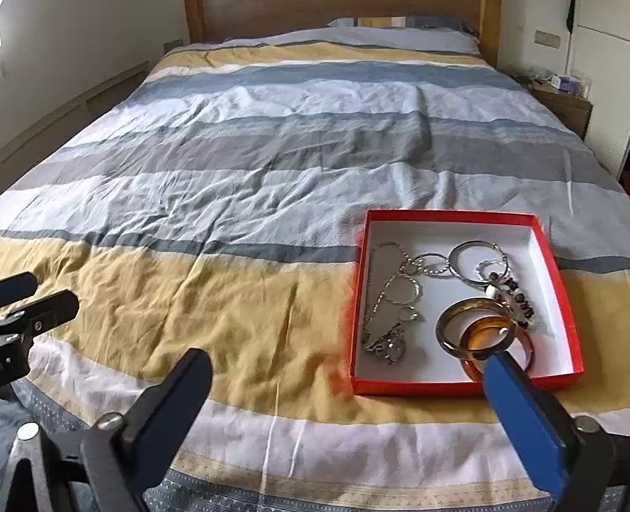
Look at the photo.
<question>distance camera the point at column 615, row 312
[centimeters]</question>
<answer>25.0 cm</answer>
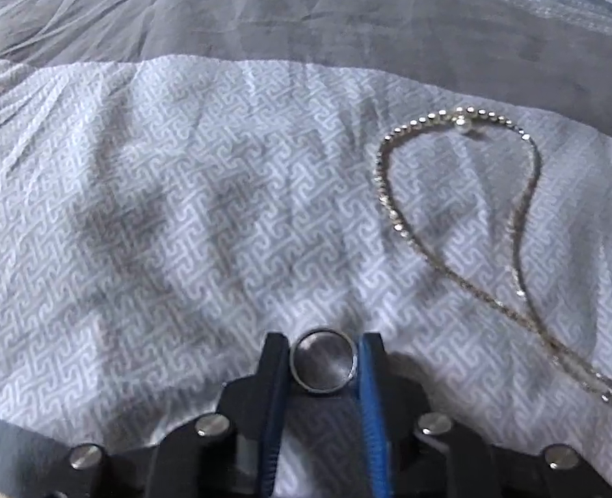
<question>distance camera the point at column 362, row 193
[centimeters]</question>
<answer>15.2 cm</answer>
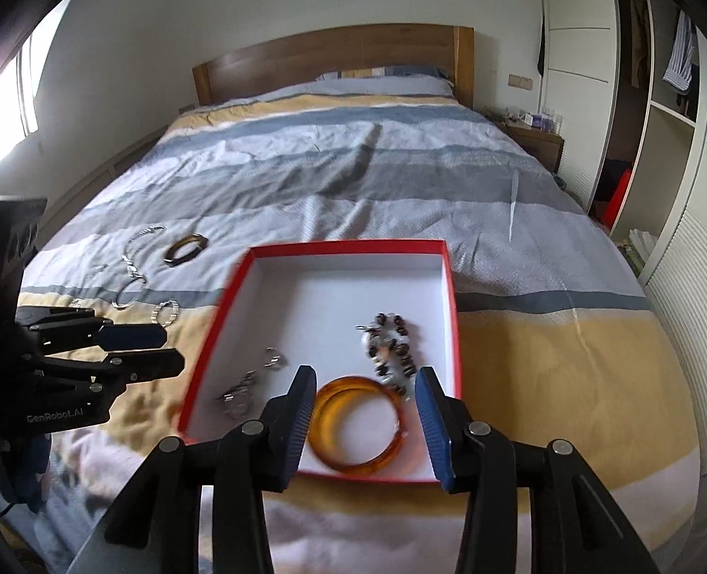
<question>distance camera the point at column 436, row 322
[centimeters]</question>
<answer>24.3 cm</answer>
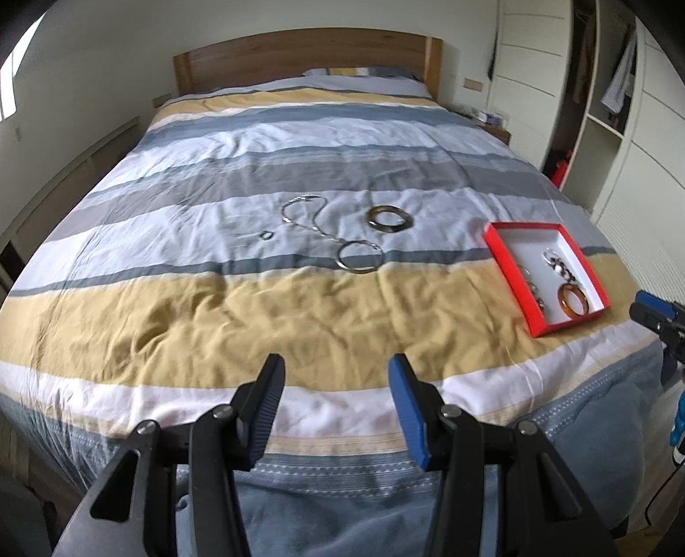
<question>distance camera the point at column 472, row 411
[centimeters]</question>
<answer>23.5 cm</answer>
